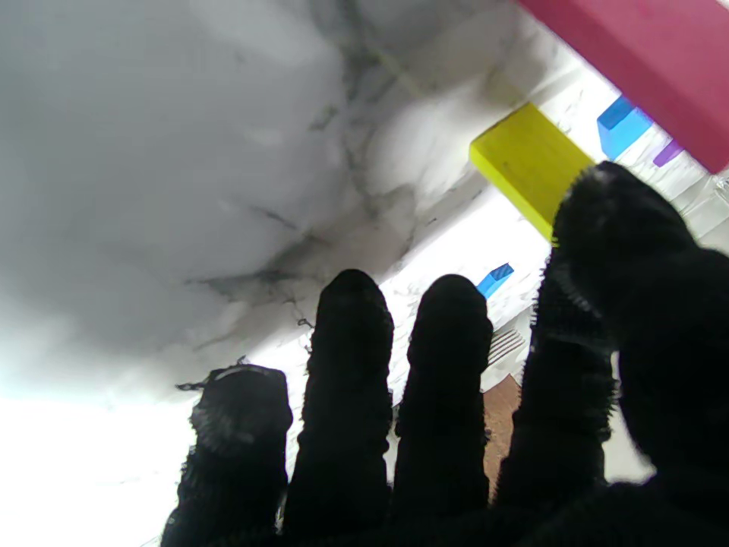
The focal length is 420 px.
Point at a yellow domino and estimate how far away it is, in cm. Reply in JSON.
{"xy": [528, 164], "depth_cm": 9.8}
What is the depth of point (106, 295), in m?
0.07
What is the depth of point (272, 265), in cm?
9.0
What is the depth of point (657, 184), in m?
0.41
